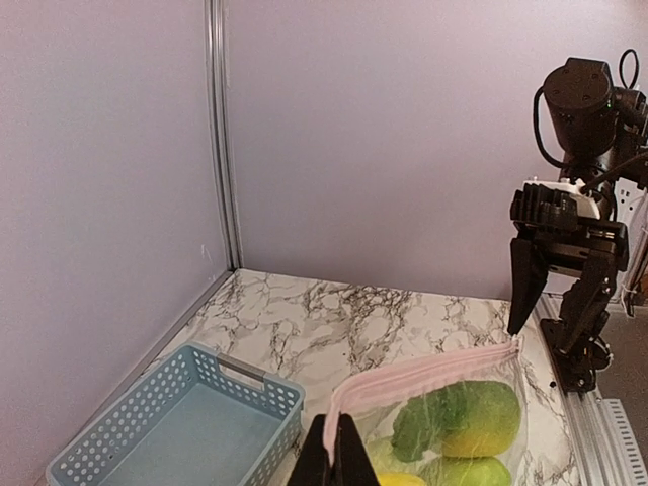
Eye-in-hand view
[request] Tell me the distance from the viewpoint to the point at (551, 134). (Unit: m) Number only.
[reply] 0.558
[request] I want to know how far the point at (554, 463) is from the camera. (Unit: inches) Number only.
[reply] 13.4
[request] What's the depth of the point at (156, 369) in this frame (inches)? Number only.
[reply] 16.5
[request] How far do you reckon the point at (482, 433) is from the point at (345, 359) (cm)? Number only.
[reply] 39.1
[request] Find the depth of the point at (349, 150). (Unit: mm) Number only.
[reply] 690
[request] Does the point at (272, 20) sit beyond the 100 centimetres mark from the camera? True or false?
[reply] false
